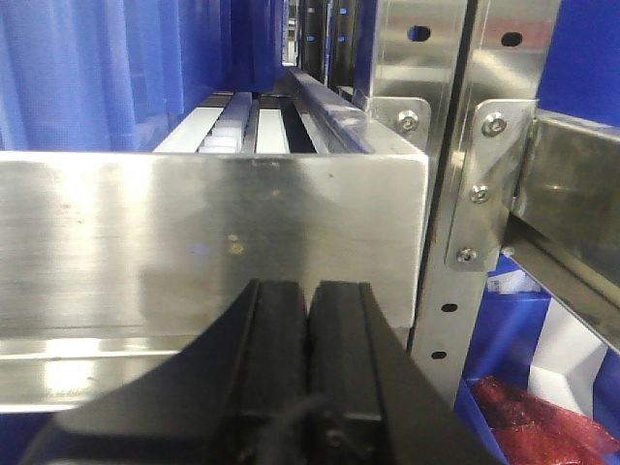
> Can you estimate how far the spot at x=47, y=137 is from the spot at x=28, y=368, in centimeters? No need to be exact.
9
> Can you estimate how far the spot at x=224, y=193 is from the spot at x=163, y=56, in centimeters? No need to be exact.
15
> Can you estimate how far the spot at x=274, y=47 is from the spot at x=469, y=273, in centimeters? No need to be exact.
40
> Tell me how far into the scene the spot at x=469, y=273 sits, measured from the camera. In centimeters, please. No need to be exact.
35
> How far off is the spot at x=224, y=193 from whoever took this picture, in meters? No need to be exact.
0.17
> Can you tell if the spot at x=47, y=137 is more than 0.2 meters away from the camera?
no
